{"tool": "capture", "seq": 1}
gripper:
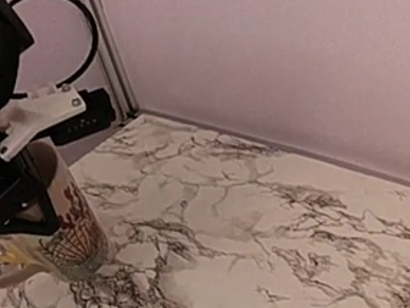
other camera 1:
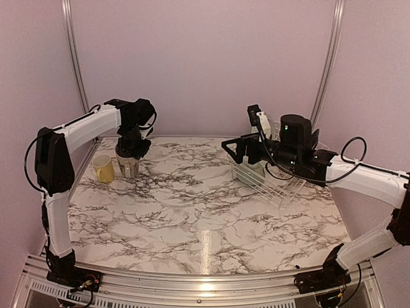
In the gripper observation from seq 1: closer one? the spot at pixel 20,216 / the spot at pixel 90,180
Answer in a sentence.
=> The closer one is the spot at pixel 20,216.
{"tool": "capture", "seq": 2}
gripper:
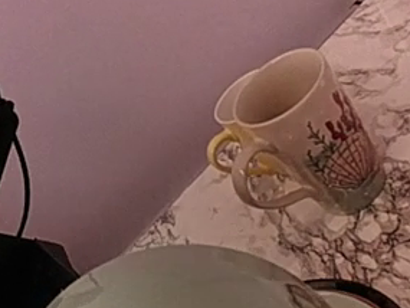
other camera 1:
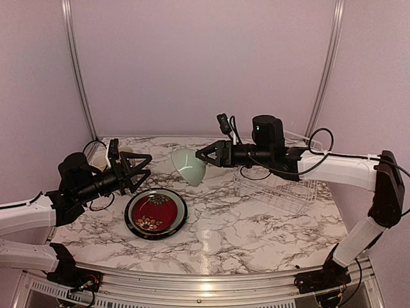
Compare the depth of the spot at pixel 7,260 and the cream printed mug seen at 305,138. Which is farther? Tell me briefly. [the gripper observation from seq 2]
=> The cream printed mug seen at 305,138, I'd say.
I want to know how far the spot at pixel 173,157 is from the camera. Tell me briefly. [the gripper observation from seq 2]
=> Around 73.4 centimetres.
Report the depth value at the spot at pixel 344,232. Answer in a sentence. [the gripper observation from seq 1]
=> It's 51.5 centimetres away.
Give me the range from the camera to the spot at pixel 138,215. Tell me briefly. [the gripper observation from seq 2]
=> 73.3 centimetres or so.
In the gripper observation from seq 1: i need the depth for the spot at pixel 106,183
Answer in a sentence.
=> I'd estimate 71.3 centimetres.
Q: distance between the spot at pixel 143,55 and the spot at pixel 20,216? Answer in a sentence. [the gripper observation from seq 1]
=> The distance is about 48.8 centimetres.
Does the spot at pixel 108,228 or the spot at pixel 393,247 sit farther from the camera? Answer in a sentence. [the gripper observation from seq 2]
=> The spot at pixel 108,228, it's more distant.
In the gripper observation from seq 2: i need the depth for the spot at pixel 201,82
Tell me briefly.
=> Roughly 72.2 centimetres from the viewpoint.
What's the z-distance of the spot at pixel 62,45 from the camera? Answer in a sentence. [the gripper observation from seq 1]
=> The camera is 82.2 centimetres from the spot at pixel 62,45.
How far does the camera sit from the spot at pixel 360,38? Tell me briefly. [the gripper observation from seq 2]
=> 64.2 centimetres from the camera.
